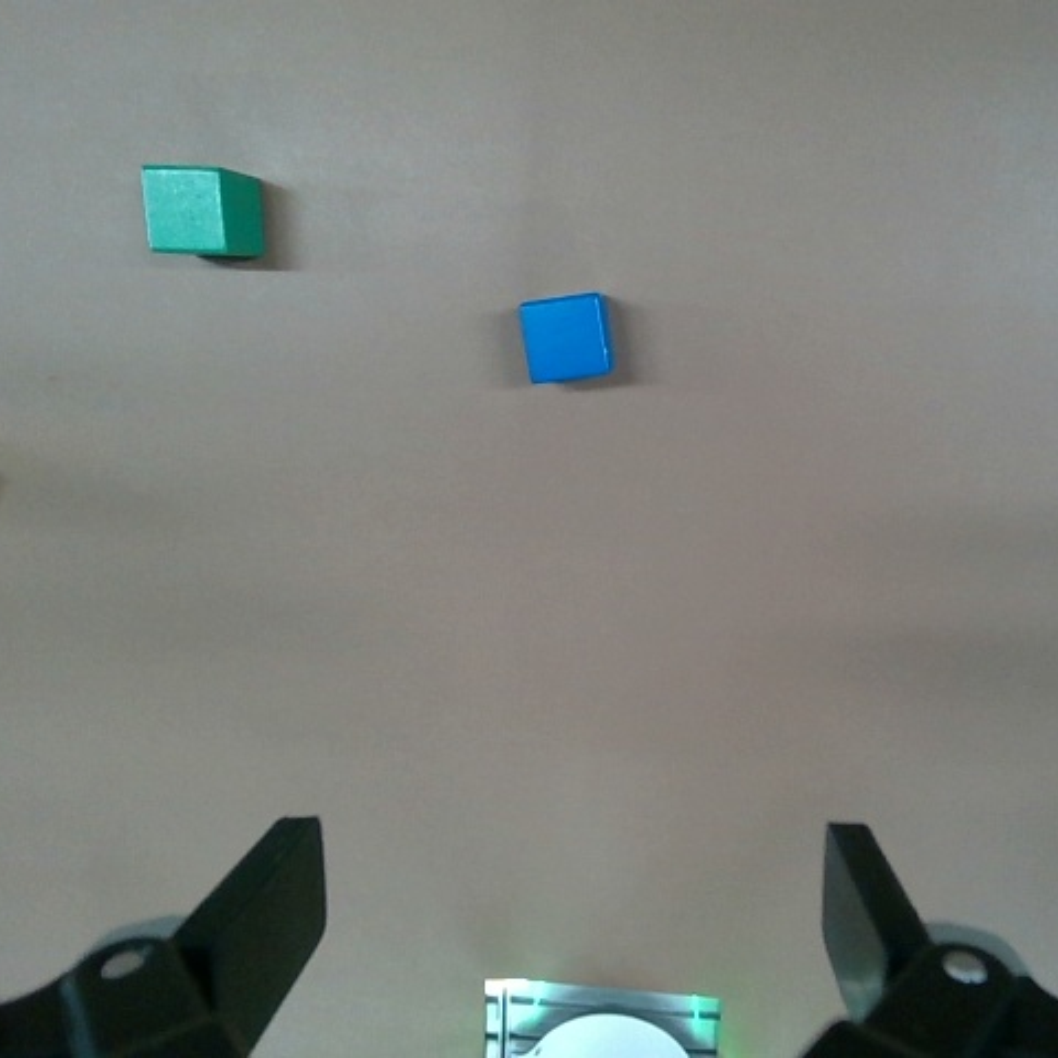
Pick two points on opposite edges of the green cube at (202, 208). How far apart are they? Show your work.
Real size ≈ 4.9 cm
Edges: (202, 168), (202, 254)
Size in the image = 254 - 168 = 86 px
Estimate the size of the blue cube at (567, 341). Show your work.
Real size ≈ 5.2 cm
Edges: (560, 296), (574, 381)
Size in the image = sqrt((574 - 560)^2 + (381 - 296)^2) = 86 px
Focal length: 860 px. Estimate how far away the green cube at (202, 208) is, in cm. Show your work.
Depth = focal length * real size / size in the image = 860 * 4.9 / 86 = 49.0 cm
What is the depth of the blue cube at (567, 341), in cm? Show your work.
Depth = focal length * real size / size in the image = 860 * 5.2 / 86 = 52.0 cm
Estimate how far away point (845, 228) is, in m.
0.542
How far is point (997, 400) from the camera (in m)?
0.565
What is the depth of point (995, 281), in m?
0.546
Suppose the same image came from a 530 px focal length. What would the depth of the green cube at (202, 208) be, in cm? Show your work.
Depth = focal length * real size / size in the image = 530 * 4.9 / 86 = 30.2 cm
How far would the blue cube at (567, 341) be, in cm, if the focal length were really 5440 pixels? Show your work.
Depth = focal length * real size / size in the image = 5440 * 5.2 / 86 = 328.9 cm
